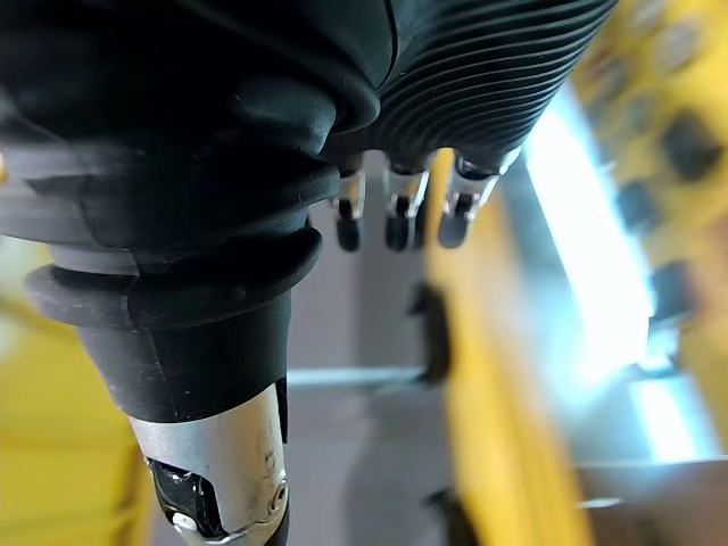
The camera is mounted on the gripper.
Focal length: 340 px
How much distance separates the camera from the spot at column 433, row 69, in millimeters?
The depth is 81 mm.
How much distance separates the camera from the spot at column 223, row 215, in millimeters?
The depth is 55 mm.
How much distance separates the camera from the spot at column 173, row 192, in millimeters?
The depth is 51 mm.
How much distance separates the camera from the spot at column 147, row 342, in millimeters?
The depth is 62 mm.
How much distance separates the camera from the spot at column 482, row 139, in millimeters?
The depth is 110 mm.
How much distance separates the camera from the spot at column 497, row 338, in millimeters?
The depth is 402 mm.
